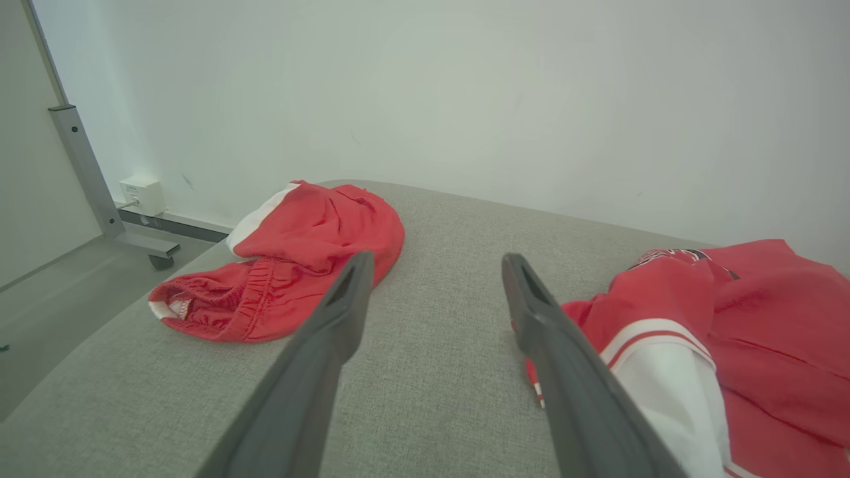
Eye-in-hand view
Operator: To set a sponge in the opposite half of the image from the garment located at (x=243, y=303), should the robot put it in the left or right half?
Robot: Right
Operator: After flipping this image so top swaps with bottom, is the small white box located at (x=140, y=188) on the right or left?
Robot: Left
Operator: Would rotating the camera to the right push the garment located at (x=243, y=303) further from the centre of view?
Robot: Yes
